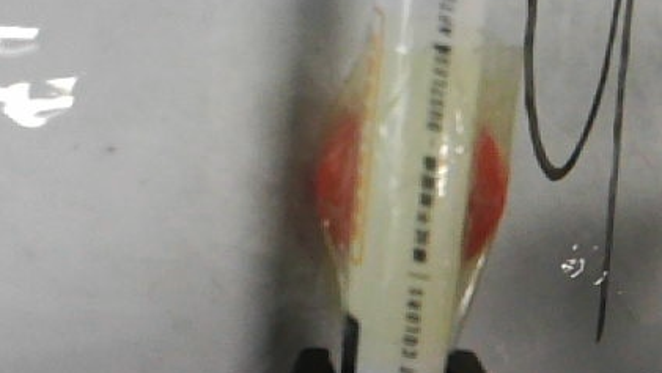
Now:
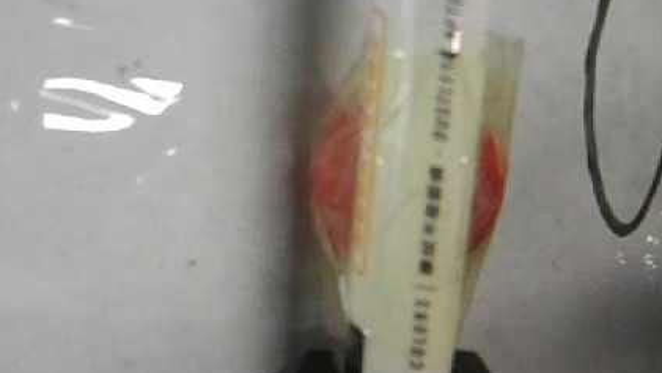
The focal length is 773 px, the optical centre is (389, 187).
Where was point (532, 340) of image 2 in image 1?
hidden
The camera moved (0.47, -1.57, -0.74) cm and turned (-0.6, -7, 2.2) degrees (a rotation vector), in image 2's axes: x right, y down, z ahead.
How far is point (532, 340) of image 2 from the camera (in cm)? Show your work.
Match in image 1: hidden, so can't triangulate
Depth: about 16.2 cm
